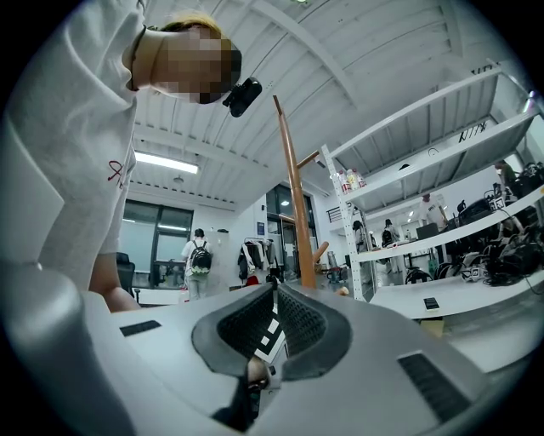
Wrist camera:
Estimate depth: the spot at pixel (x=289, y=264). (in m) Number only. 4.772
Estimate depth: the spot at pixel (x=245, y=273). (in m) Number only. 3.136
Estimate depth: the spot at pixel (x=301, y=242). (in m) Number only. 0.287
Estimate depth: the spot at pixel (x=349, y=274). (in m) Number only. 3.641
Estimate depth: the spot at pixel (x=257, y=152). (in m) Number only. 2.037
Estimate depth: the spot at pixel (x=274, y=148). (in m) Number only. 2.002
